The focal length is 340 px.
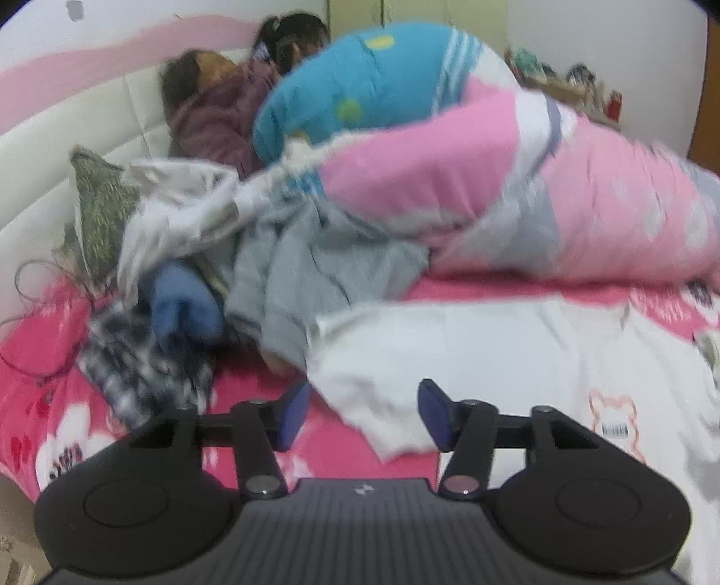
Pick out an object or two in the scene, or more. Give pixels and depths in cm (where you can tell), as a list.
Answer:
- blue garment (180, 306): 34.6 cm
- grey garment (315, 270): 43.9 cm
- pink blanket (36, 342)
- white sweatshirt (473, 356): 45.0 cm
- rolled pink quilt (540, 189): 46.4 cm
- checked cloth (135, 365): 35.8 cm

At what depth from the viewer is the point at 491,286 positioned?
553 millimetres

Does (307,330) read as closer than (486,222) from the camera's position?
Yes

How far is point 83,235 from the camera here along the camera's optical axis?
0.50 metres

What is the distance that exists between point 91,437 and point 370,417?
377mm

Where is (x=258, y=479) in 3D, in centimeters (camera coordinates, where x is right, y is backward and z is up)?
(-2.1, -6.4, -3.4)

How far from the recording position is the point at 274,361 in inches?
14.68

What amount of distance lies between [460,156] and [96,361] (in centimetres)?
59.2

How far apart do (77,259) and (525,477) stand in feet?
2.58

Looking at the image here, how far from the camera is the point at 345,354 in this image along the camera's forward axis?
39.4 cm

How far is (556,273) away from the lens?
0.53 metres

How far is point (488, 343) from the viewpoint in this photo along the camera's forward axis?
0.47m

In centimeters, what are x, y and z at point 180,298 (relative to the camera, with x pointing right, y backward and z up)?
(-19.8, -34.0, 2.3)

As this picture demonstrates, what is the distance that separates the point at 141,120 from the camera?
634mm

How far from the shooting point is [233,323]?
14.33 inches

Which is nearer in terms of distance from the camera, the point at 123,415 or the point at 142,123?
the point at 123,415

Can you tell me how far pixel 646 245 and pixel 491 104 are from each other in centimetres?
41.0

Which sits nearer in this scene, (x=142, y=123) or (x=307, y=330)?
(x=307, y=330)
